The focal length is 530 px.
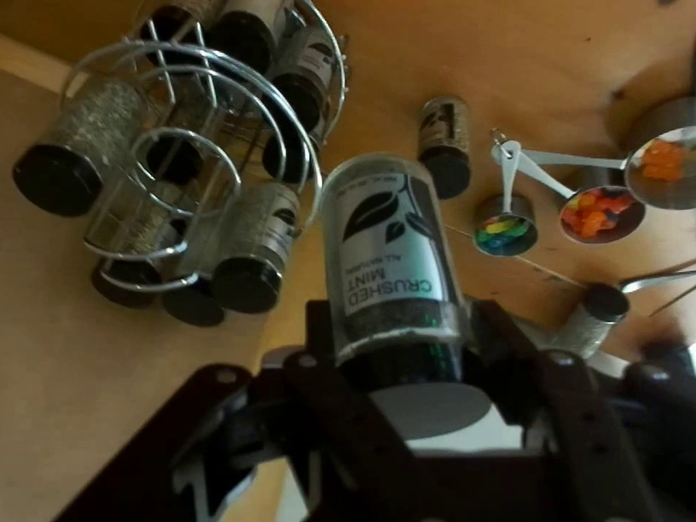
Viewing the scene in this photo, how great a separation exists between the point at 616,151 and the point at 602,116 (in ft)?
0.14

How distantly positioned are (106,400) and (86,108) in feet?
0.62

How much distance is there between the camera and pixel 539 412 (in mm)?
113

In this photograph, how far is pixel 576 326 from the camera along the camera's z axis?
2.022 feet

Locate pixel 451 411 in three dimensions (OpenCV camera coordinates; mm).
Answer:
(27, 39, 140)

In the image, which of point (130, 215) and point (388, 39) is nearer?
point (130, 215)

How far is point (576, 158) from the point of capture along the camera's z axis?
0.46 metres

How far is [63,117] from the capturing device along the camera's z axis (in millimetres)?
297

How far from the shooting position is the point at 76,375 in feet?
1.14

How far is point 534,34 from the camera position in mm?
419

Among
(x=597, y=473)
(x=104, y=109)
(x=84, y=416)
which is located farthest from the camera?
(x=84, y=416)

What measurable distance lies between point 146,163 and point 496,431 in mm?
457

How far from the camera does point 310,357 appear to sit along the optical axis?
12.5 cm

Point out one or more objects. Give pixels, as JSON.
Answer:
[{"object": "glass jar", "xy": [388, 231]}]

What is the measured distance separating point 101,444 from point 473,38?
1.313 feet

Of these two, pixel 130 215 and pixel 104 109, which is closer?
pixel 104 109

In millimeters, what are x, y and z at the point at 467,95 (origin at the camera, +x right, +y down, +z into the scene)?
(101, -141, 462)

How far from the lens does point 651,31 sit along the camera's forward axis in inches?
16.14
